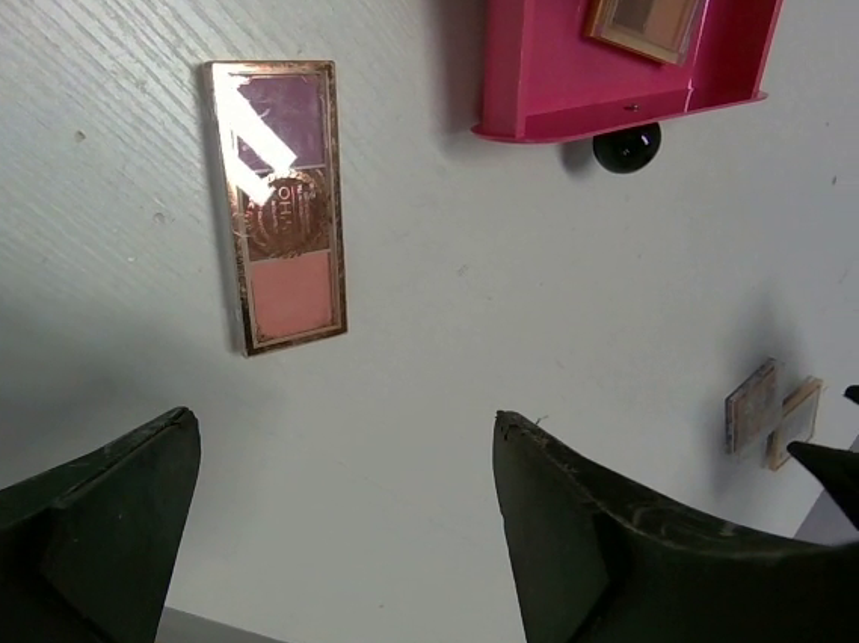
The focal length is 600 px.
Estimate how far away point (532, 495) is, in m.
0.112
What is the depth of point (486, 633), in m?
0.399
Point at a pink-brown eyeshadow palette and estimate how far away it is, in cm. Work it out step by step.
Position in the image: (274, 107)
Endpoints: (268, 62), (308, 341)
Size in the image = sqrt((308 - 268)^2 + (341 - 62)^2) = 282 px
Physical size ≈ 10.3 cm
Depth = focal length * physical size / size in the image = 600 * 10.3 / 282 = 21.9 cm
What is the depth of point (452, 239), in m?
0.275
